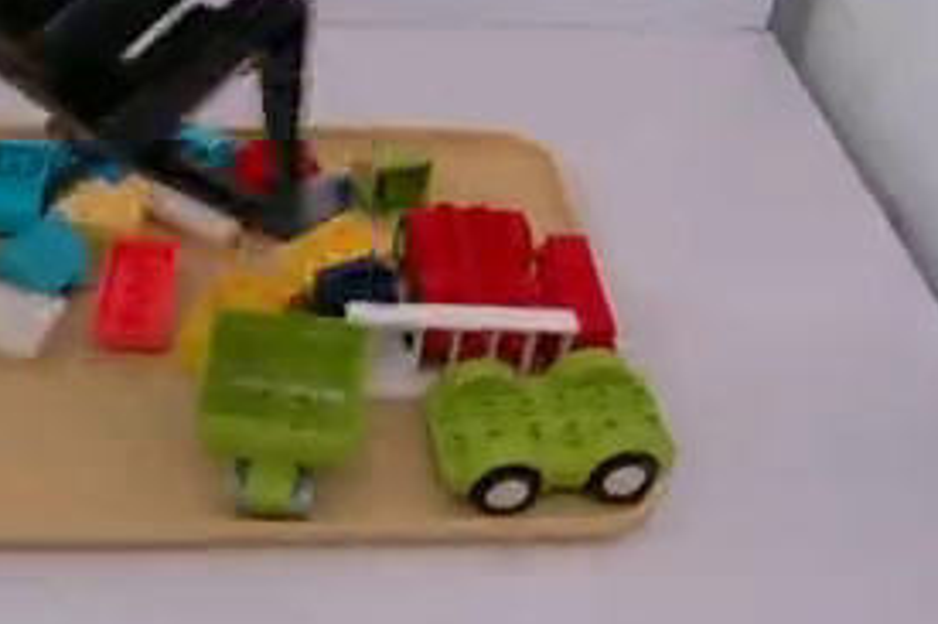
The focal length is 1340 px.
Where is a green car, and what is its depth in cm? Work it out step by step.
Position in the image: (578, 421)
Opposite edges: (429, 442), (664, 421)
Apparent size = √((664 − 429)² + (442 − 421)²) = 236 px
Real size ≈ 9.4 cm
Depth = focal length × real size ÷ apparent size = 1340 × 9.4 ÷ 236 = 53.4 cm
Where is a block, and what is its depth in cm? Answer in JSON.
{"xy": [131, 318], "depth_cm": 58.8}
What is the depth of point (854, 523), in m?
0.544
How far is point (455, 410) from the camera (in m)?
0.543
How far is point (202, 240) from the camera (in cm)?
64.4
